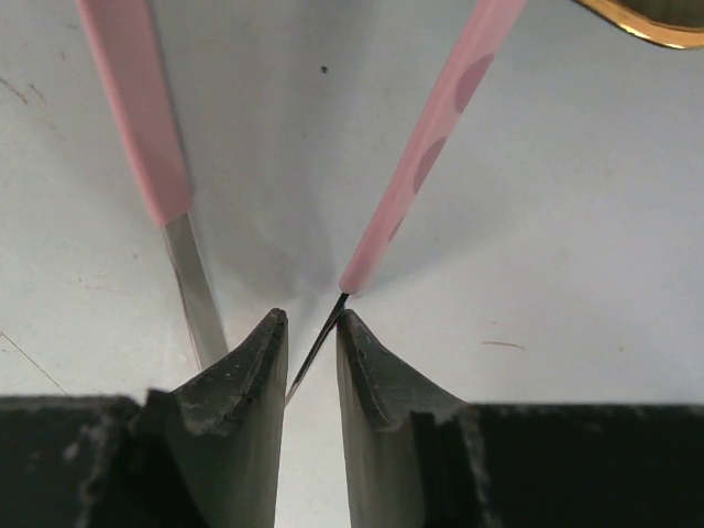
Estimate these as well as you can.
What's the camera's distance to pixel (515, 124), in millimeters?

Roughly 141 millimeters.

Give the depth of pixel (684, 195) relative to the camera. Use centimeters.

Roughly 15.4 centimeters.

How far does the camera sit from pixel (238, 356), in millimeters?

Roughly 102 millimeters.

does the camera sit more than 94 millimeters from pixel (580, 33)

Yes.

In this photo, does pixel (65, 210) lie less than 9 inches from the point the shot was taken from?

Yes.

